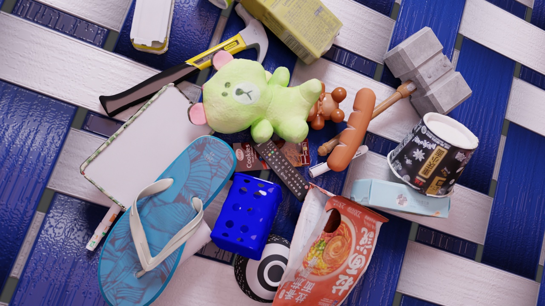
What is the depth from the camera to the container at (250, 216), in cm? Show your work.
Edge pixels: (260, 179), (233, 253)
True size across the line of sight ≈ 13.2 cm
Apparent size = √((260 - 233)² + (253 - 179)²) = 79 px
Focal length ≈ 390 px
Distance = focal length · true size / apparent size = 390 · 13.2 / 79 = 65.2 cm
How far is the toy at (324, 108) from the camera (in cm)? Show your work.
Edge pixels: (336, 87), (321, 128)
True size across the line of sight ≈ 8.3 cm
Apparent size = √((336 - 321)² + (128 - 87)²) = 44 px
Distance = focal length · true size / apparent size = 390 · 8.3 / 44 = 73.6 cm
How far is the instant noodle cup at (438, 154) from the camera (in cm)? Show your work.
Edge pixels: (457, 120), (411, 187)
True size across the line of sight ≈ 15.1 cm
Apparent size = √((457 - 411)² + (187 - 120)²) = 81 px
Distance = focal length · true size / apparent size = 390 · 15.1 / 81 = 72.7 cm
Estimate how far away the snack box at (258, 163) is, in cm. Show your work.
Edge pixels: (236, 157), (309, 151)
True size across the line of sight ≈ 13.5 cm
Apparent size = √((309 - 236)² + (157 - 151)²) = 73 px
Distance = focal length · true size / apparent size = 390 · 13.5 / 73 = 72.1 cm
